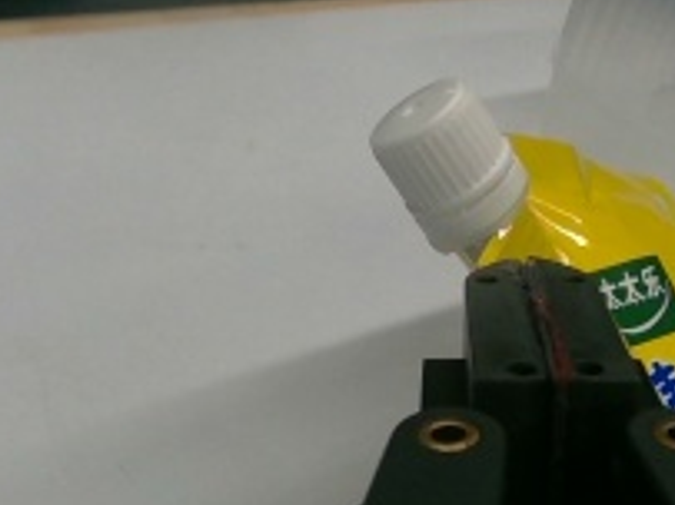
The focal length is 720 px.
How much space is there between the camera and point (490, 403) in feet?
0.262

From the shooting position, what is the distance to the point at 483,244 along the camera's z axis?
167 mm

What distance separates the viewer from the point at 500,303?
0.104 meters

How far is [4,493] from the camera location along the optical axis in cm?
23.3

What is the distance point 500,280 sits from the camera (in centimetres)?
11.9

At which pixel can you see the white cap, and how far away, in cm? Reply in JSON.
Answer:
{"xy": [450, 181], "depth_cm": 16.2}

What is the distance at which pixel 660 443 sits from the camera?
0.222ft
